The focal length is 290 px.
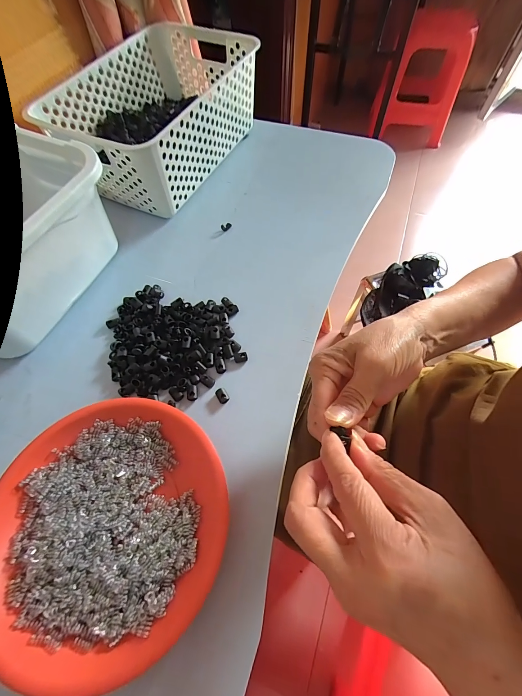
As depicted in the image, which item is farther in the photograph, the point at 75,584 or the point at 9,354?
the point at 9,354

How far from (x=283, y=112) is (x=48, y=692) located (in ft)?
6.268

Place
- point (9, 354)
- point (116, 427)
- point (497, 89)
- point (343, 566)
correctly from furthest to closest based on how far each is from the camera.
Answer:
1. point (497, 89)
2. point (9, 354)
3. point (116, 427)
4. point (343, 566)

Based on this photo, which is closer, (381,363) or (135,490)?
(381,363)

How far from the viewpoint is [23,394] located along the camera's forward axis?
0.317 metres

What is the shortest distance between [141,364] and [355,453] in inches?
9.22

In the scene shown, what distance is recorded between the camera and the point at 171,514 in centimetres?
25.1

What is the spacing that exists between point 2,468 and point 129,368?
145 millimetres

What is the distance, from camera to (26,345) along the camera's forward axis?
12.95 inches

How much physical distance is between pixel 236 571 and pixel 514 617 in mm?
187

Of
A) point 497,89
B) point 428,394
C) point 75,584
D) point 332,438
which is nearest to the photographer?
point 332,438

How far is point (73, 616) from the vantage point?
21.2 centimetres

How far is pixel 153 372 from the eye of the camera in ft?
1.028

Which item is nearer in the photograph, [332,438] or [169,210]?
[332,438]

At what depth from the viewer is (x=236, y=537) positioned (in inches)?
10.18

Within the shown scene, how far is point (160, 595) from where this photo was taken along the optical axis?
0.216 m

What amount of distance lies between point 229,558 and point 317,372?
0.176m

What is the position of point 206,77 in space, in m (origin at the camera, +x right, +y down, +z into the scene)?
(-0.093, -0.463, 0.503)

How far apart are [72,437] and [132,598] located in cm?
14.3

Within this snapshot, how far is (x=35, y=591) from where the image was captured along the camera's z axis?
21.8 centimetres

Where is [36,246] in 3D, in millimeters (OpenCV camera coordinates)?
(-222, -101, 290)

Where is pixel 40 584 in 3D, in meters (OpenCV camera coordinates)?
(-0.165, 0.176, 0.219)

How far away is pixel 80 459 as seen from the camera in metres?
0.270
